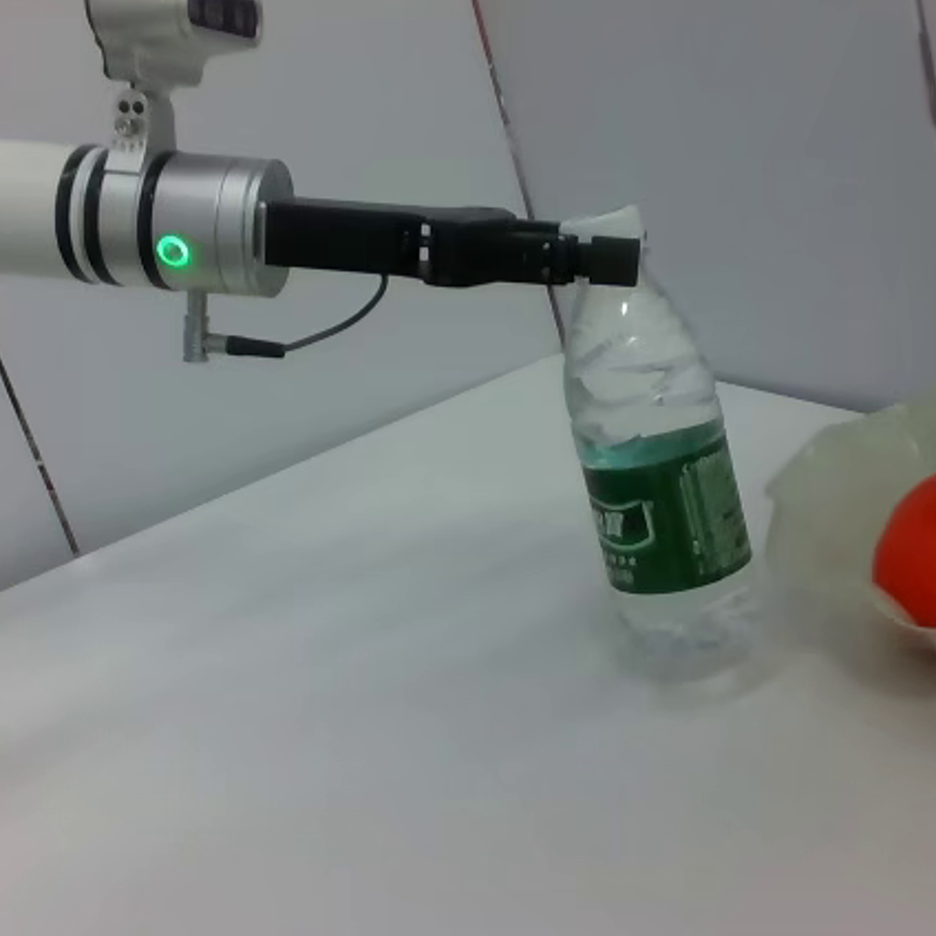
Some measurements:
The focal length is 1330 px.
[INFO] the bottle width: 2.2in
